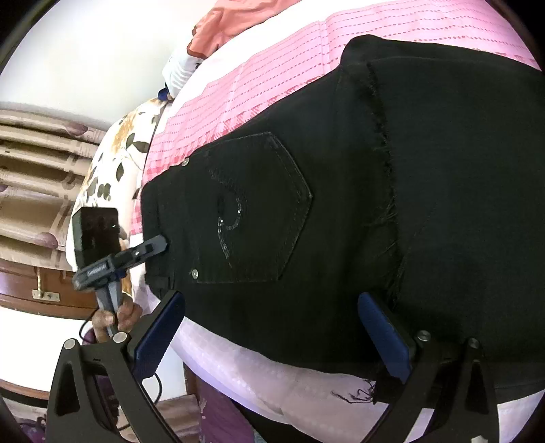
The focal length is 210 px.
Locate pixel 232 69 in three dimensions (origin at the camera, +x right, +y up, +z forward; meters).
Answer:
(-0.069, 0.279, 0.274)

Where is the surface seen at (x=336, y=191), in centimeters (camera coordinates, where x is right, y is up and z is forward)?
(3.7, 2.3, 11.4)

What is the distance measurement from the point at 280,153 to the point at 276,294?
0.096 m

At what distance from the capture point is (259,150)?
14.5 cm

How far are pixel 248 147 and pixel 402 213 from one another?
0.385ft

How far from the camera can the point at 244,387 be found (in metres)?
0.123

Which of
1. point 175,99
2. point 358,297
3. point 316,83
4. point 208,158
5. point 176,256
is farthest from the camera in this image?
point 175,99

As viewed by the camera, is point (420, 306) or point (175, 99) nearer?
point (420, 306)

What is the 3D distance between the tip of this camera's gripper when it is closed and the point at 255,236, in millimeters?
41

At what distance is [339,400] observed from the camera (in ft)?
0.297

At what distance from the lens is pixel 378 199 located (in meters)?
0.099

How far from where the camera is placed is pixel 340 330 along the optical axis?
10.4 cm

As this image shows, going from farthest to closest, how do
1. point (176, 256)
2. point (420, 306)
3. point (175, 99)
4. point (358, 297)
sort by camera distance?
1. point (175, 99)
2. point (176, 256)
3. point (358, 297)
4. point (420, 306)

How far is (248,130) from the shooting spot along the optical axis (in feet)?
0.492

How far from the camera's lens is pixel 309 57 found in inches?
6.47

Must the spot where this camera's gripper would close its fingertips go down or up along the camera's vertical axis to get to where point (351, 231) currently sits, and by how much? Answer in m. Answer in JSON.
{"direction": "up", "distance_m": 0.036}

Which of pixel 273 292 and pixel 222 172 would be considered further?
pixel 222 172

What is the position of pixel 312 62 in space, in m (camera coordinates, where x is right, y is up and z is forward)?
(0.042, 0.175, 0.161)

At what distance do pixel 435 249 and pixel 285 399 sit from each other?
126mm

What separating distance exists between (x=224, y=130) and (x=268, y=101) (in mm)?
77

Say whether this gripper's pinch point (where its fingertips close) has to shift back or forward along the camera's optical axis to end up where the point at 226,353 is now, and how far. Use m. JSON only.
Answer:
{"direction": "forward", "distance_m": 0.023}

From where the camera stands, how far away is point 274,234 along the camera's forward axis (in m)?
0.140

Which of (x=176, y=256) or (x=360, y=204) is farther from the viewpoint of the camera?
(x=176, y=256)

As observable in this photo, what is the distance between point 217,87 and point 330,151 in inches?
11.96

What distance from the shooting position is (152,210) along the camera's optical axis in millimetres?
230

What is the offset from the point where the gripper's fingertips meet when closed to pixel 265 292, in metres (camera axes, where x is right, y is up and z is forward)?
(-0.006, -0.006, 0.011)

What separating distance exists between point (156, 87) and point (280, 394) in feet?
3.015
